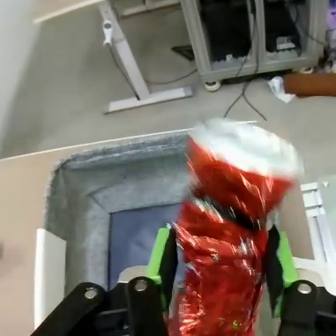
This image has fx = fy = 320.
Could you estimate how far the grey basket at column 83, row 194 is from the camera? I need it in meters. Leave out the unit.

0.385

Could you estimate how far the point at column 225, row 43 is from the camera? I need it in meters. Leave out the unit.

1.459

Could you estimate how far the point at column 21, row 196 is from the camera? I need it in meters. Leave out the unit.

0.463

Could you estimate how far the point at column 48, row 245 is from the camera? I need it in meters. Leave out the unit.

0.295

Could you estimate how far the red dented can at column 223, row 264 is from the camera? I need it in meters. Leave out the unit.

0.130

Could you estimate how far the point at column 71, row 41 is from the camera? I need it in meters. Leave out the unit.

2.263

